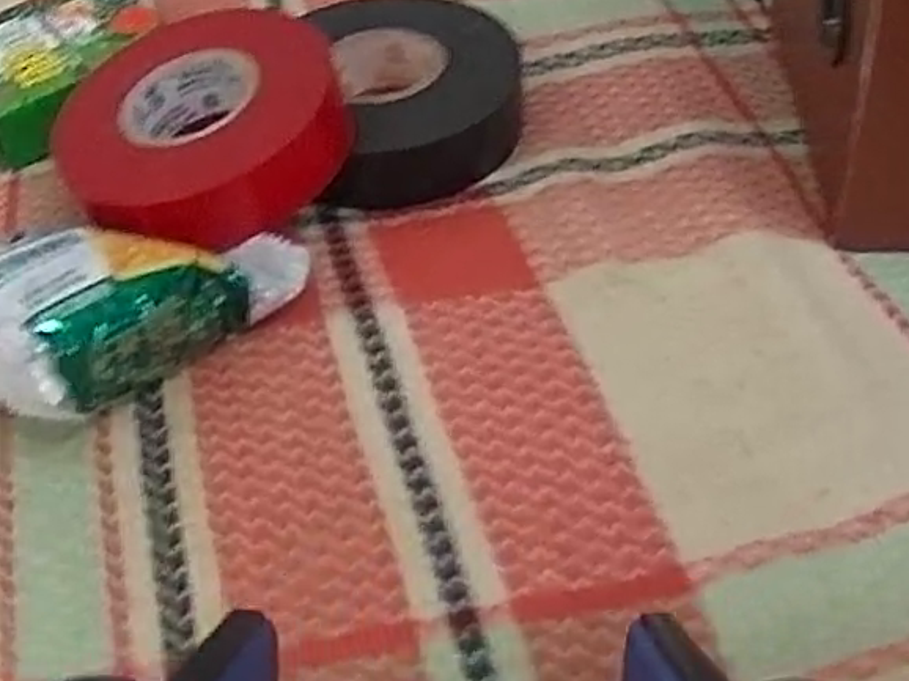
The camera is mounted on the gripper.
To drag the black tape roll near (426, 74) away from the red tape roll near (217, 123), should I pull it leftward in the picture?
No
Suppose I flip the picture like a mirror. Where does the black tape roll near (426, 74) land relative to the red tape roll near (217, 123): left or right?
Left
